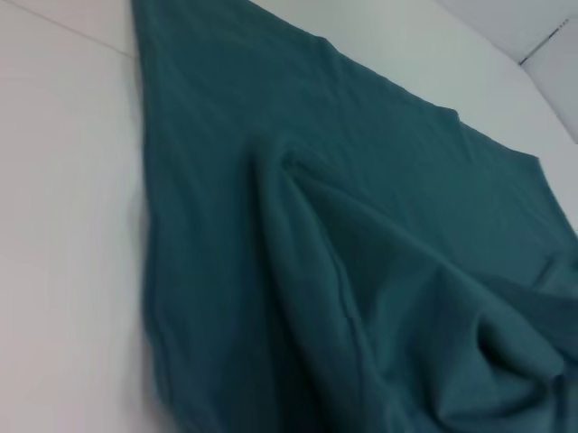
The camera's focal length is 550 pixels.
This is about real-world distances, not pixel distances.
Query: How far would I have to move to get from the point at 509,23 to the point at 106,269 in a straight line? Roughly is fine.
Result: 41 inches
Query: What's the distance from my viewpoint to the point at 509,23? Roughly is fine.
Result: 41 inches
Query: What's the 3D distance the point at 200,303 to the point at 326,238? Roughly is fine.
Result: 4 inches
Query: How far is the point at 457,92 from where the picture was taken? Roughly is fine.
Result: 27 inches
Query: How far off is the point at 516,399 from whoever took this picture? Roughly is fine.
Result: 12 inches
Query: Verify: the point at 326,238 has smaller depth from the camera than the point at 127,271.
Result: no
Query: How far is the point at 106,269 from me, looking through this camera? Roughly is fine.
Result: 8 inches
